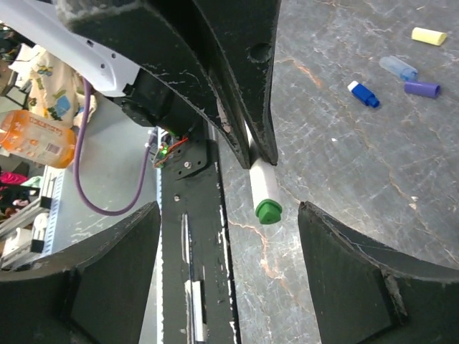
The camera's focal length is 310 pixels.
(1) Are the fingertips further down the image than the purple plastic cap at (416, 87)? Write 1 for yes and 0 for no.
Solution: 1
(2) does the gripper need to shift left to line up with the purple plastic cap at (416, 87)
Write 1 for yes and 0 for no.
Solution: 0
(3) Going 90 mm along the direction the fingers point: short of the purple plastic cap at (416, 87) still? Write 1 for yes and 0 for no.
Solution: 1
